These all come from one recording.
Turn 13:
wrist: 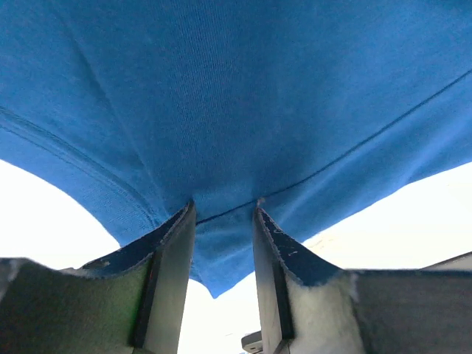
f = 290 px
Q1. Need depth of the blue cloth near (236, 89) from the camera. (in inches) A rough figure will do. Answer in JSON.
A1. {"answer_in": 4}

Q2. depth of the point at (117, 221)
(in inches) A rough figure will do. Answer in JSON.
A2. {"answer_in": 6}

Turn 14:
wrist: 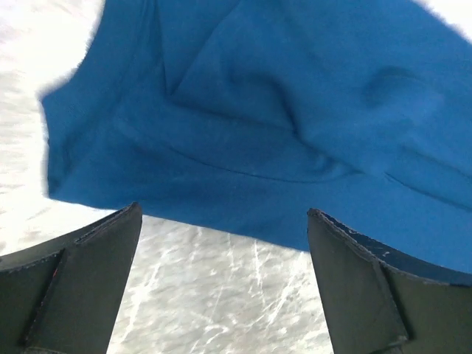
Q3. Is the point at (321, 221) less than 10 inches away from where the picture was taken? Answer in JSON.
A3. {"answer": true}

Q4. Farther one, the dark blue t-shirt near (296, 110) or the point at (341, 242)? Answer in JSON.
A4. {"answer": "dark blue t-shirt near (296, 110)"}

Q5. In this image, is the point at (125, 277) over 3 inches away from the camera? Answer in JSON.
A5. {"answer": true}

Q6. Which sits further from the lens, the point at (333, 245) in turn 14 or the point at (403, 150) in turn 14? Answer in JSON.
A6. {"answer": "point at (403, 150) in turn 14"}

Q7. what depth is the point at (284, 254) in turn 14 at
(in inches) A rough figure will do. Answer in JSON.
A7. {"answer_in": 11}

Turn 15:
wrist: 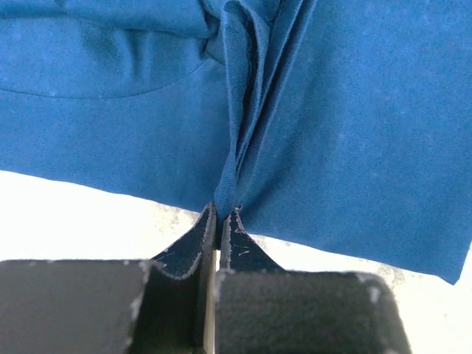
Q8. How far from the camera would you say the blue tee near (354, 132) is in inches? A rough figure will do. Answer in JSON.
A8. {"answer_in": 7}

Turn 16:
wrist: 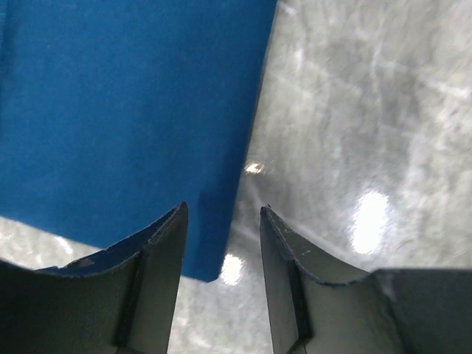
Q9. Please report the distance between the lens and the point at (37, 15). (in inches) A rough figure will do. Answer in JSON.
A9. {"answer_in": 8}

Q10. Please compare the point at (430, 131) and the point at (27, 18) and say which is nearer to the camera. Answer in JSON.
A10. {"answer": "point at (430, 131)"}

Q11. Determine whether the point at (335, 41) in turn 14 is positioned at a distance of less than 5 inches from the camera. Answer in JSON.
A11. {"answer": false}

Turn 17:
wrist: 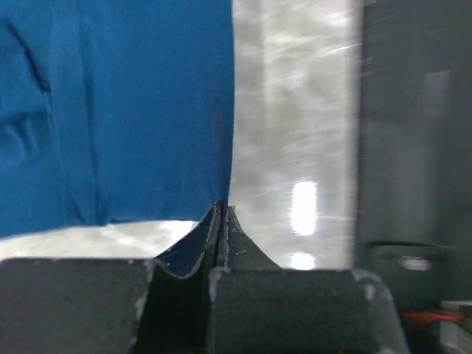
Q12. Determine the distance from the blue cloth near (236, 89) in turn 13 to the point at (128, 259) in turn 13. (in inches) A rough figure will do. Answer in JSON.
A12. {"answer_in": 3}

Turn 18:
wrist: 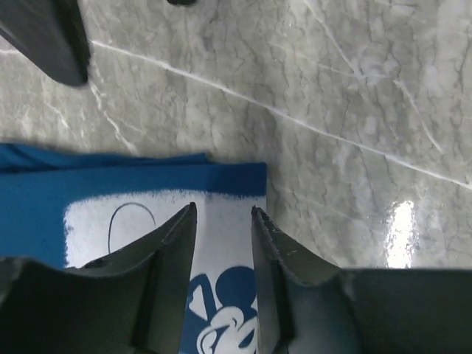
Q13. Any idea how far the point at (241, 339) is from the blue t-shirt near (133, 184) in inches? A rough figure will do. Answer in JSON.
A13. {"answer_in": 4}

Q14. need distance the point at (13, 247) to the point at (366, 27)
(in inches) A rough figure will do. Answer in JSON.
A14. {"answer_in": 11}

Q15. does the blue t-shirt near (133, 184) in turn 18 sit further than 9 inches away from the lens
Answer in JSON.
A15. {"answer": false}

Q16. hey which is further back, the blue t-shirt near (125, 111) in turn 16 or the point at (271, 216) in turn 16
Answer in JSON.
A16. {"answer": "blue t-shirt near (125, 111) in turn 16"}

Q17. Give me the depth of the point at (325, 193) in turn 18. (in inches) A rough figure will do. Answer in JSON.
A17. {"answer_in": 7}

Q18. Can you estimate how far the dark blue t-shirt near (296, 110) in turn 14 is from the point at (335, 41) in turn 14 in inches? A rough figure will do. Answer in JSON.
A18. {"answer_in": 2}

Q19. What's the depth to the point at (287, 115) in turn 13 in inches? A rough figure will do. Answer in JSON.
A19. {"answer_in": 5}

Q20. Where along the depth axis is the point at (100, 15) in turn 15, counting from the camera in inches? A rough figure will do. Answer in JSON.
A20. {"answer_in": 6}

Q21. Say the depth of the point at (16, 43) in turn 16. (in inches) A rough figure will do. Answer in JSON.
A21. {"answer_in": 8}

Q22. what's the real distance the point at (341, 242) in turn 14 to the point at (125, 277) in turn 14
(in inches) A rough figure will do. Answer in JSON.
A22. {"answer_in": 4}

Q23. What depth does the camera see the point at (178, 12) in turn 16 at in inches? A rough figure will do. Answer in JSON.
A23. {"answer_in": 7}

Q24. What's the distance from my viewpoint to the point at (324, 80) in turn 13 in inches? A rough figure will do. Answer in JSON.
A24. {"answer_in": 5}

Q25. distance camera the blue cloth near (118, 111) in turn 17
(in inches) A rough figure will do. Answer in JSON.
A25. {"answer_in": 10}

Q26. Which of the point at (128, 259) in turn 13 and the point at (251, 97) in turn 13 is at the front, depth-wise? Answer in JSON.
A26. {"answer": "point at (128, 259) in turn 13"}

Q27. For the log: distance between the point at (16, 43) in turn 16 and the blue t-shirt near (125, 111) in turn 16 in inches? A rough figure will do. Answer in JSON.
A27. {"answer_in": 4}

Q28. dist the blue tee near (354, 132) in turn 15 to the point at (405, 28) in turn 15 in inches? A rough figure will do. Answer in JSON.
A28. {"answer_in": 3}

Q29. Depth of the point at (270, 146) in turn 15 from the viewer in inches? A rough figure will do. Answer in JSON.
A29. {"answer_in": 7}

